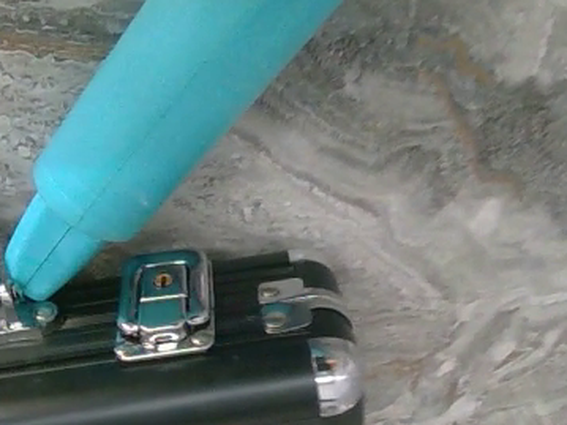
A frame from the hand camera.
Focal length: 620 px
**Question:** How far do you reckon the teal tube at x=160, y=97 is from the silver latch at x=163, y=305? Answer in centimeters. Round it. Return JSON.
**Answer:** {"answer_cm": 6}

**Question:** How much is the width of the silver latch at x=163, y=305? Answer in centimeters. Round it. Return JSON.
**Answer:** {"answer_cm": 3}

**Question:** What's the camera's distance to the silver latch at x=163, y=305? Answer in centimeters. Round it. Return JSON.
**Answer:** {"answer_cm": 17}

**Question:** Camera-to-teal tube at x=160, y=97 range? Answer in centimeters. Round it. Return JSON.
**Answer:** {"answer_cm": 14}

